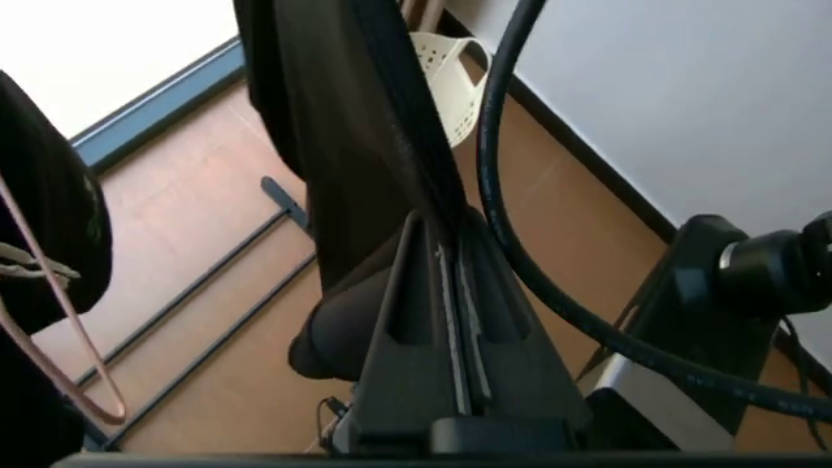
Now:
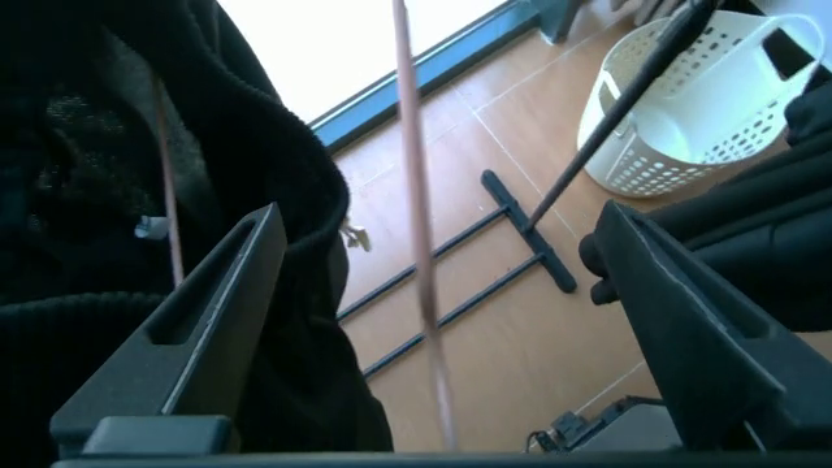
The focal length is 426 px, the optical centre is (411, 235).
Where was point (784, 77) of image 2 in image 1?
[474, 84]
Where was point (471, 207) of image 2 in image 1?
[253, 213]
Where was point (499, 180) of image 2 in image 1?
[278, 184]
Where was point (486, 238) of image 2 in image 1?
[272, 239]
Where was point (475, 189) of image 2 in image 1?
[255, 195]
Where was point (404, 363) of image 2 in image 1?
[207, 372]
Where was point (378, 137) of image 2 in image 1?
[147, 155]
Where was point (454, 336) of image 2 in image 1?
[253, 335]
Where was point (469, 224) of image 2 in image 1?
[255, 228]
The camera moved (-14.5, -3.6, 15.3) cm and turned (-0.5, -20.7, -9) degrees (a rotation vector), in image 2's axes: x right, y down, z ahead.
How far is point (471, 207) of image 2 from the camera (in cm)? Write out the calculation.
In image 1: (253, 213)
Lens distortion: small
With the camera's turn undone = (253, 213) rotated by (0.5, 20.7, 9) degrees = (418, 199)
Shift in x = 418 - 471 = -53 px
Pixels from centre = 418 - 411 = 7 px
Depth = (focal length · move right - pixels from centre · move ahead) / shift = (426 · (-14.5) - 7 · 15.3) / (-53) = (-6177 - 107.1) / (-53) = -6284.1 / (-53) = 118.6 cm
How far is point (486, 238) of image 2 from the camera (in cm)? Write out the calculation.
In image 1: (272, 239)
Lens distortion: small
With the camera's turn undone = (272, 239) rotated by (0.5, 20.7, 9) degrees = (431, 226)
Shift in x = 431 - 486 = -55 px
Pixels from centre = 431 - 411 = 20 px
Depth = (focal length · move right - pixels from centre · move ahead) / shift = (426 · (-14.5) - 20 · 15.3) / (-55) = (-6177 - 306) / (-55) = -6483 / (-55) = 117.9 cm
